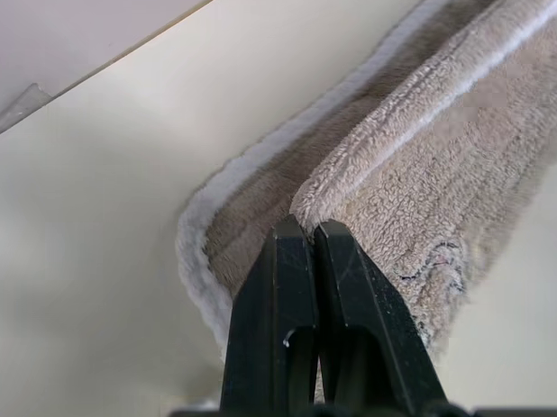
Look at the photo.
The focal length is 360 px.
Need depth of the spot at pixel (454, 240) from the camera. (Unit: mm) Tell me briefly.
About 116 millimetres from the camera.

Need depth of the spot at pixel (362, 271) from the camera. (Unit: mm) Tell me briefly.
About 70 millimetres from the camera.

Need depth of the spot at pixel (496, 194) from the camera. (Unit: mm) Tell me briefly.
About 126 millimetres from the camera.

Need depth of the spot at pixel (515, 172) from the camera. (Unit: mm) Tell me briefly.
About 131 millimetres from the camera.

